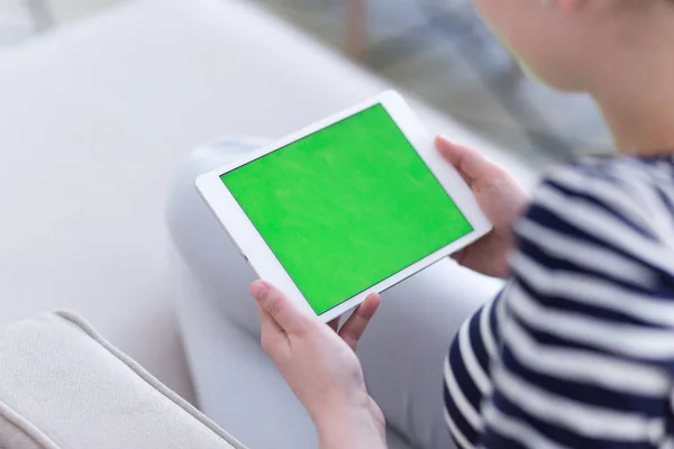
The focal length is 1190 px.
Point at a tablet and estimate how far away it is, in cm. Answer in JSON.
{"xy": [345, 207], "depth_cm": 90.2}
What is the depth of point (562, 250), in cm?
65.7
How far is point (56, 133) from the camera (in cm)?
119.5
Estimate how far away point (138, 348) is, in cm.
104.2
